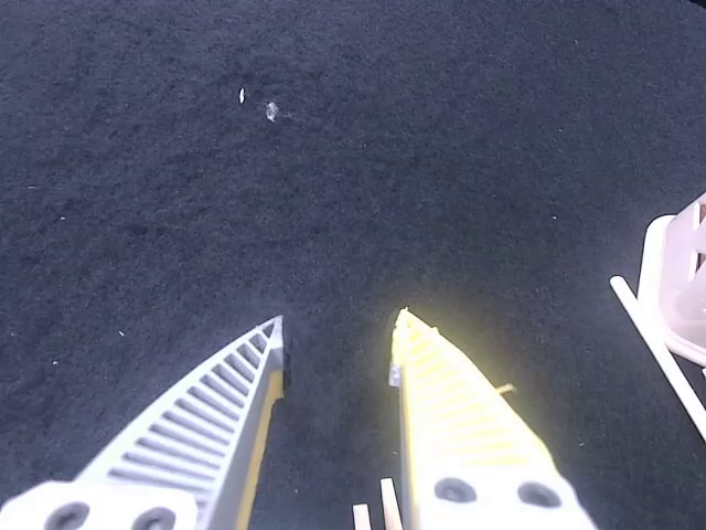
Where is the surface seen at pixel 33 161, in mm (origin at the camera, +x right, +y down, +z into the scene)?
(-123, -39, 203)

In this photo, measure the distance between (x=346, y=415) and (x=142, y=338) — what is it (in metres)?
0.076

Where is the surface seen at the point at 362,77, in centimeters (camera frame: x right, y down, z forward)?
(1.1, -9.0, 25.1)

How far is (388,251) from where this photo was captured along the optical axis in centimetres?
20.6

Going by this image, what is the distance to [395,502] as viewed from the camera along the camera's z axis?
0.161m

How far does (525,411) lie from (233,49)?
20.8 centimetres

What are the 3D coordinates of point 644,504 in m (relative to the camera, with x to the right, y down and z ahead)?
(0.106, 0.085, 0.174)

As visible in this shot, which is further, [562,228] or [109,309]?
[562,228]

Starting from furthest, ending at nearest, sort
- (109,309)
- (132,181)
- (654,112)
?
1. (654,112)
2. (132,181)
3. (109,309)

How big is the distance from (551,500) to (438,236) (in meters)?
0.143

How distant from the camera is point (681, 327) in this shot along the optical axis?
19.8cm

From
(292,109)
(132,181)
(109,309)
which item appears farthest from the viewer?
(292,109)

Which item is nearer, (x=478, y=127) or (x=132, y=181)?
(x=132, y=181)

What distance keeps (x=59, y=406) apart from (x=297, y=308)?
0.276 ft

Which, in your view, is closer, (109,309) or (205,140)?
(109,309)

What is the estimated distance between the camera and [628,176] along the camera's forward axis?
0.247 meters

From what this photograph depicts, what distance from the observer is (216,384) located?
107 mm

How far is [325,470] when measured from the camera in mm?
163

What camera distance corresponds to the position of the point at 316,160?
0.728 feet

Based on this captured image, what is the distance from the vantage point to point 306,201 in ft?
0.693

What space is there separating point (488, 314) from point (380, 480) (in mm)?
76

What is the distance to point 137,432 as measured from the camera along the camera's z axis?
92mm

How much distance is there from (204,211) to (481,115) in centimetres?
14.4
